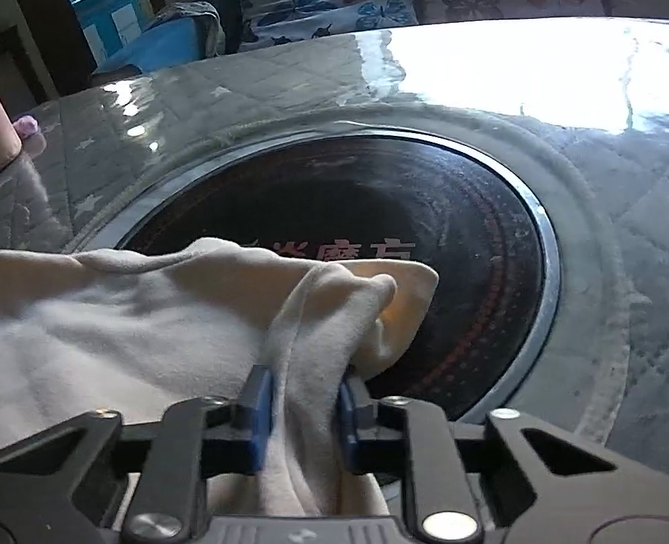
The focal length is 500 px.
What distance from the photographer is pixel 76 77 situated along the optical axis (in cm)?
241.8

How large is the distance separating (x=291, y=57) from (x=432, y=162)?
26.5cm

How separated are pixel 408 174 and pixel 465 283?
94 millimetres

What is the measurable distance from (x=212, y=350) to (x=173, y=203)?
170mm

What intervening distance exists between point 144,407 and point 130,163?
0.894 feet

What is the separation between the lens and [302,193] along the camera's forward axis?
28.7cm

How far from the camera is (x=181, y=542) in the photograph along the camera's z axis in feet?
0.17

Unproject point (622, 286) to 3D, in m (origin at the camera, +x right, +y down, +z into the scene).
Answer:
(0.118, 0.006, 0.180)

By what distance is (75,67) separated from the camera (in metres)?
2.40

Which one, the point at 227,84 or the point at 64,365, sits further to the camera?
the point at 227,84

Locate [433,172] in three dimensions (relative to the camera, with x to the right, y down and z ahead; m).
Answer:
(0.056, -0.055, 0.273)

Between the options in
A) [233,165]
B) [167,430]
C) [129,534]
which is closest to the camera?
[129,534]

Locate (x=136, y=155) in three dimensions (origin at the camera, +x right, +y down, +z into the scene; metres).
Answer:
(-0.162, -0.096, 0.382)

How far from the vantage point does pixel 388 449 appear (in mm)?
93

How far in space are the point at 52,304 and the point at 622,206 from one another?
0.939 feet

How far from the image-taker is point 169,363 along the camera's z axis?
0.559 ft

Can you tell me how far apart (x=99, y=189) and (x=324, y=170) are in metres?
0.18

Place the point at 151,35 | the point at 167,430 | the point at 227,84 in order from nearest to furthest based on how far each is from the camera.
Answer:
the point at 167,430 < the point at 227,84 < the point at 151,35

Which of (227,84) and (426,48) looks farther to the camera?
(227,84)

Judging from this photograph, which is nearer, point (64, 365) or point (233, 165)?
point (64, 365)

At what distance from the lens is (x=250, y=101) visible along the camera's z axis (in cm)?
40.5

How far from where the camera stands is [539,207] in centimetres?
22.9

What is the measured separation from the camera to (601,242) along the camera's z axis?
0.657 ft
